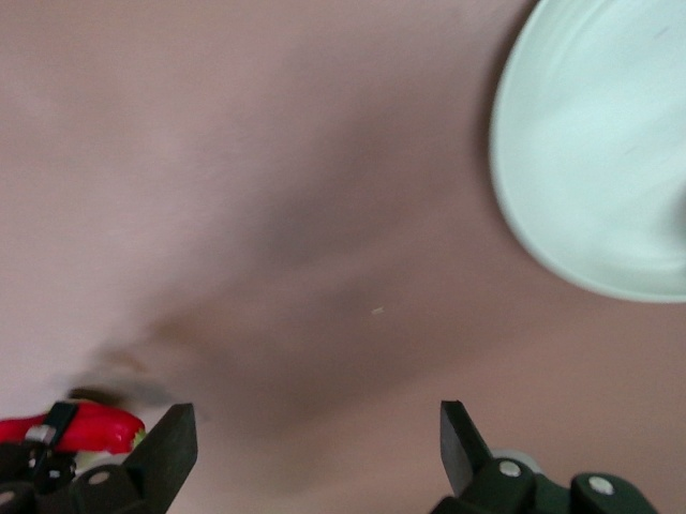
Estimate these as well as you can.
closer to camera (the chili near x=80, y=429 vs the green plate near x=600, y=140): green plate
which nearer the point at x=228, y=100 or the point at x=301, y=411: point at x=228, y=100
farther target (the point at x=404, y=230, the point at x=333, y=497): point at x=333, y=497
